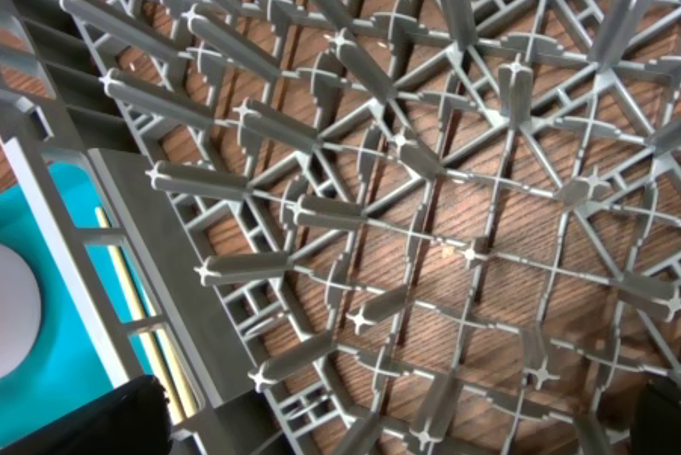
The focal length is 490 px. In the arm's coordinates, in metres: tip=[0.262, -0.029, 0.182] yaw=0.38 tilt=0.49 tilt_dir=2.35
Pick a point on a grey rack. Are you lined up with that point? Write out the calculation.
Grey rack: at (79, 127)
Going straight down, the gripper lands at: (464, 298)
Offset right in the picture ≈ -0.217 m
Offset up in the picture ≈ 0.093 m
Picture right, in the arm's axes = (cos(yaw), sin(yaw)) = (cos(0.38), sin(0.38)) = (0.929, 0.371)
Picture up, in the arm's axes = (-sin(yaw), cos(yaw)) = (-0.371, 0.929)
Move = offset right × picture right + offset up × picture up = -0.217 × (0.929, 0.371) + 0.093 × (-0.371, 0.929) = (-0.236, 0.006) m
Target = tip + move = (0.262, -0.029) + (-0.236, 0.006) = (0.026, -0.023) m
Distance to move = √((-0.236)² + 0.006²) = 0.236 m
Lined up (within 0.02 m)? 0.236 ≥ 0.02, so no
